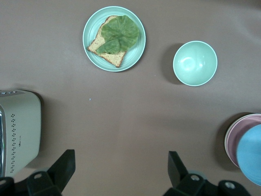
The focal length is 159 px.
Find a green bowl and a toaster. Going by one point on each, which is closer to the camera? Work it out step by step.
Green bowl: at (194, 63), depth: about 51.7 cm
Toaster: at (20, 126), depth: about 44.0 cm
Comparison: 44.0 < 51.7
Closer: toaster
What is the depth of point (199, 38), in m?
0.518
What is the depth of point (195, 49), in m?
0.499
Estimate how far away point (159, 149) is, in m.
0.570
